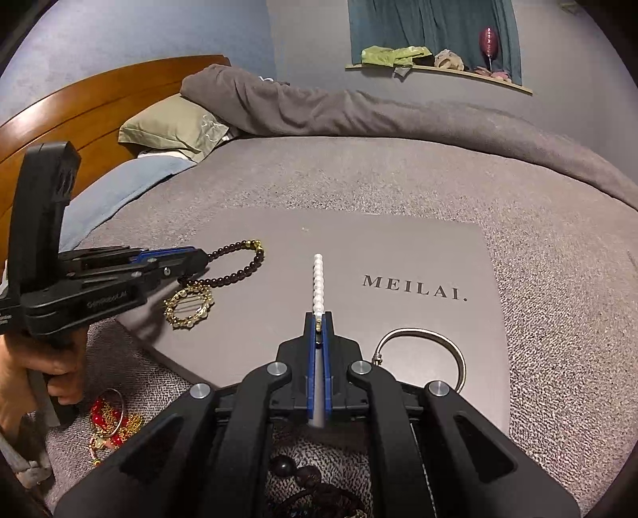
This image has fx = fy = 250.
Tell me how far into the scene the grey MEILAI board at (398, 247) sits, measured from the camera. A rough figure will do.
=> about 174 mm
how far away is the grey MEILAI board at (398, 247) from the spot at pixel (333, 461)
A rough figure will do.
=> about 150 mm
Is the spot at pixel (278, 70) in excess of 4000 mm from the lens? Return a boolean.
=> false
Depth estimate for the spot at pixel (181, 132), please. A rough figure will do.
=> about 679 mm
